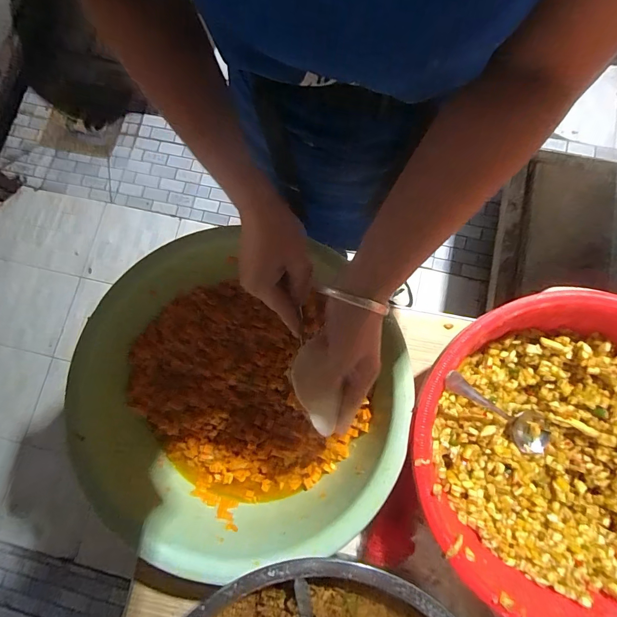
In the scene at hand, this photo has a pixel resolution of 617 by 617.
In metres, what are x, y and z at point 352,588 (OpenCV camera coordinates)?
(0.046, 0.295, 0.386)

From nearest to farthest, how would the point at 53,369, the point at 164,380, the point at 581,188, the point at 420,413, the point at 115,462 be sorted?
the point at 420,413 < the point at 115,462 < the point at 164,380 < the point at 581,188 < the point at 53,369

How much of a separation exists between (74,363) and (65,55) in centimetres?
157.2

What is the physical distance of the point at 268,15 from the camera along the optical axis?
204mm

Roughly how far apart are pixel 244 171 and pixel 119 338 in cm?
25.3

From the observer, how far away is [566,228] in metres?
1.17

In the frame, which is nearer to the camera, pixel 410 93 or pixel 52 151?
pixel 410 93

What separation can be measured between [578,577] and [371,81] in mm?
508

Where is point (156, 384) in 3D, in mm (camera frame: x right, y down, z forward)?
(-192, 96, 461)

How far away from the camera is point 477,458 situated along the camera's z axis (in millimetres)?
435

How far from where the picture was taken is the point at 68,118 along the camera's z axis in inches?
57.28

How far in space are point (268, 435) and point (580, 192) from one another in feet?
4.16

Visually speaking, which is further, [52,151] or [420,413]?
[52,151]

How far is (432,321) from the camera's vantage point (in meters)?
0.52

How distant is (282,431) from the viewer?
0.45 meters

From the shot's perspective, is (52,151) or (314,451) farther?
(52,151)

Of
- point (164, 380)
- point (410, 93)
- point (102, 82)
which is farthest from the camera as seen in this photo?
point (102, 82)

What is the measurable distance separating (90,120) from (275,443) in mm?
1595

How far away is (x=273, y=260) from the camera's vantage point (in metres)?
0.32

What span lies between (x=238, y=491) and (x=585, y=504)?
40.8 centimetres

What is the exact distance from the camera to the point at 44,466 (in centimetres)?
126.2

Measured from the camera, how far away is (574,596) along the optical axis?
366 millimetres

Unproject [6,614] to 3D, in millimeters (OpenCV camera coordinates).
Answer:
(-904, 919, 1097)
